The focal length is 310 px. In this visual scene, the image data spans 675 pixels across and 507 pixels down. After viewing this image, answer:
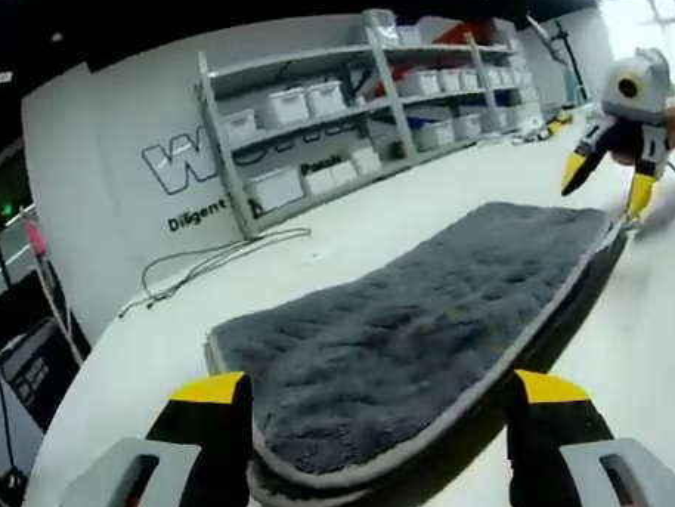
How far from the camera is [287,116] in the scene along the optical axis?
2081 mm

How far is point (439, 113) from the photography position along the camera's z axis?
3.603 meters

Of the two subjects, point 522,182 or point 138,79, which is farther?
point 138,79

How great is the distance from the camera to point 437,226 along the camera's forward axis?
422 mm

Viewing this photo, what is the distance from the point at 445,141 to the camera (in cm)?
297.9

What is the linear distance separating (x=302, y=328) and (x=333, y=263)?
245 mm

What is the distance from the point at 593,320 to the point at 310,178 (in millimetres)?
2495

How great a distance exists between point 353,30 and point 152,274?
2.975 meters

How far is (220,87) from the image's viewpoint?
6.972 feet

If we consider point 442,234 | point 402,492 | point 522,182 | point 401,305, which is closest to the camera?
point 402,492

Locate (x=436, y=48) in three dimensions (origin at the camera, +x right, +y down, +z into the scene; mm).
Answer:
(989, -2186, 2685)

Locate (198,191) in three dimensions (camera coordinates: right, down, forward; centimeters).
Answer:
(-120.4, -51.2, 246.7)

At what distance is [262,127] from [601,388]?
8.351 feet

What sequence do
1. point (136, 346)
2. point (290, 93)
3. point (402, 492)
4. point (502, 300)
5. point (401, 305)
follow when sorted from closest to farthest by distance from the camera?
point (402, 492) < point (502, 300) < point (401, 305) < point (136, 346) < point (290, 93)

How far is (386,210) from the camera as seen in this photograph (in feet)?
2.131

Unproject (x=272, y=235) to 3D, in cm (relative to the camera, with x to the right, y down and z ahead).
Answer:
(-19.1, -5.1, 90.4)

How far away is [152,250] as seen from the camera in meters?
2.306

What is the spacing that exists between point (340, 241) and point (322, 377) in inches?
15.92

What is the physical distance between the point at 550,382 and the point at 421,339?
7.9 cm

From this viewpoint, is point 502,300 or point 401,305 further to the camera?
point 401,305

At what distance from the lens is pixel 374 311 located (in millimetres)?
196

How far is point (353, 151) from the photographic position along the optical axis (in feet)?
9.081
